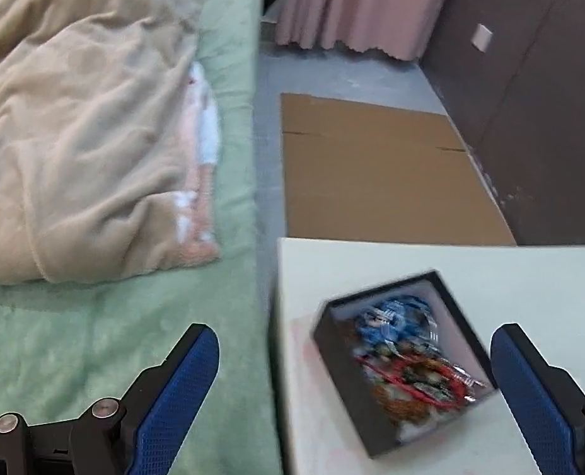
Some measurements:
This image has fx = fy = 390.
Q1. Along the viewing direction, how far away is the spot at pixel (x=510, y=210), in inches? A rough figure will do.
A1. 42in or so.

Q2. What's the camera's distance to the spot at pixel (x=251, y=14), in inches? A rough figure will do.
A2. 30in.

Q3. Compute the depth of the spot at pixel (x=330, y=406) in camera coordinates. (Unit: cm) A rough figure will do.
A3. Maybe 28cm.

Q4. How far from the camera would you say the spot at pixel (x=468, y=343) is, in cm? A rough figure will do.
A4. Somewhere near 28cm.

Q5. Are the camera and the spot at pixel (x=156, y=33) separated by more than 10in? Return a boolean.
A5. True

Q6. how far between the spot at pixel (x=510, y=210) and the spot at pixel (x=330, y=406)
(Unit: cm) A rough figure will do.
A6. About 104cm.

